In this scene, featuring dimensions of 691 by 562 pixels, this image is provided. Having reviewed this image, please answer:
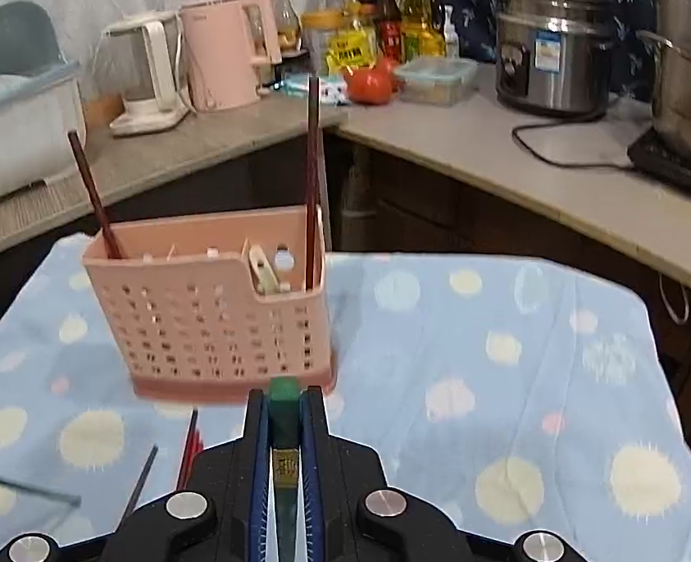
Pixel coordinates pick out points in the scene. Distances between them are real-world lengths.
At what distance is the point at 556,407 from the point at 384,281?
0.220 metres

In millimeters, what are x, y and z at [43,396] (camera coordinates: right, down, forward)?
(-293, 115, 426)

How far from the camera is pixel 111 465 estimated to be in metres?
0.367

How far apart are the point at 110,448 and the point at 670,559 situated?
44.4cm

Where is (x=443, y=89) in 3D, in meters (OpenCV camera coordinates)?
(0.202, -0.376, 0.950)

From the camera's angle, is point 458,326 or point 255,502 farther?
point 458,326

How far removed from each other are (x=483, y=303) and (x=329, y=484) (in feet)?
1.417

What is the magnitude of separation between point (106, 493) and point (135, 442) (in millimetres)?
55

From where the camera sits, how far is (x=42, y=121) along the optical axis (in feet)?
2.151

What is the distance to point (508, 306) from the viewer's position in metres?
0.485

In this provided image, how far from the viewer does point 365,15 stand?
1055mm

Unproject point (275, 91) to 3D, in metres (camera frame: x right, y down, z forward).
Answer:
(-0.145, -0.413, 1.049)

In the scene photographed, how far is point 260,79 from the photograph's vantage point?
0.997 m

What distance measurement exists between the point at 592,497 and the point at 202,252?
0.364 metres

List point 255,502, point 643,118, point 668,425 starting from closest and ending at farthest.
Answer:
point 255,502
point 668,425
point 643,118

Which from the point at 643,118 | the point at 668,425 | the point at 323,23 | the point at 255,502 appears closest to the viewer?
the point at 255,502

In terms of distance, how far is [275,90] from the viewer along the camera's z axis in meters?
1.061

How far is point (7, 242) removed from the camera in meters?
0.600

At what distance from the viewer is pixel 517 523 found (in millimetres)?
306

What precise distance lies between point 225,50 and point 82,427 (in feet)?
2.532

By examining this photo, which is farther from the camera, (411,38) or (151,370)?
(411,38)

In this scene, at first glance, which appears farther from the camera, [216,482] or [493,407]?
[493,407]

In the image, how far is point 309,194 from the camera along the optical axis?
38.5cm
